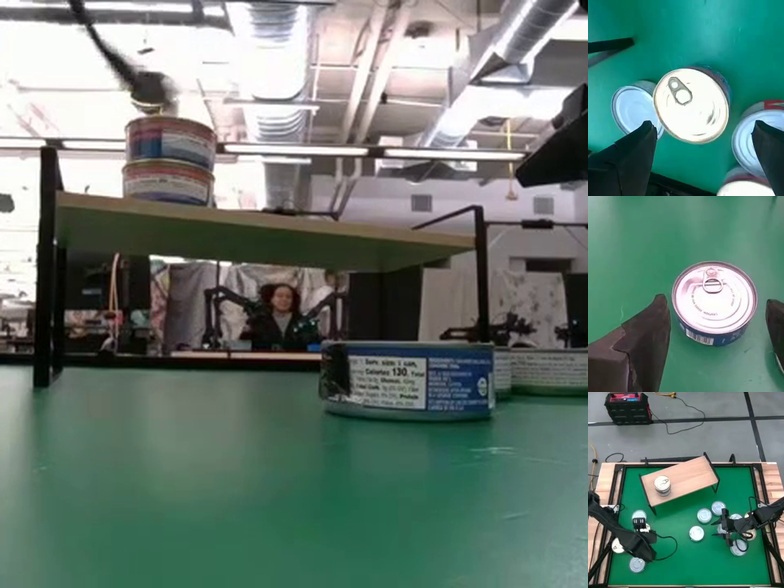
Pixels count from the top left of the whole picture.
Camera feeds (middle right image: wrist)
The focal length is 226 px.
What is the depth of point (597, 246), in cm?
31.7
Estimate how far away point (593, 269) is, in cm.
29.0
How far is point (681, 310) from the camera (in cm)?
22.1
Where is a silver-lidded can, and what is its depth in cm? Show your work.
Pixel: (713, 301)
Endpoints: (672, 303), (756, 303)
Size in the image = 756 - 672 = 84 px
Physical size ≈ 8.3 cm
Depth = focal length * physical size / size in the image = 226 * 8.3 / 84 = 22.3 cm
